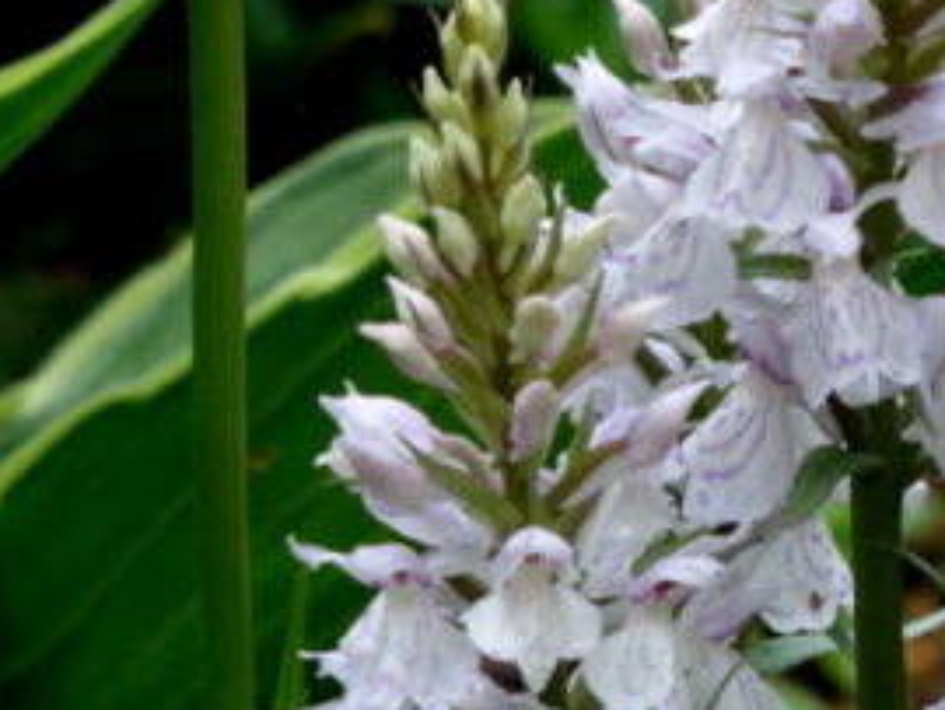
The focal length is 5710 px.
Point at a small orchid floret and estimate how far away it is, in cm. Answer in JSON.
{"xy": [533, 606], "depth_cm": 50.2}
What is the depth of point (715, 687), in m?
0.522
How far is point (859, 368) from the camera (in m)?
0.497
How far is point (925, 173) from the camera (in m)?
0.503
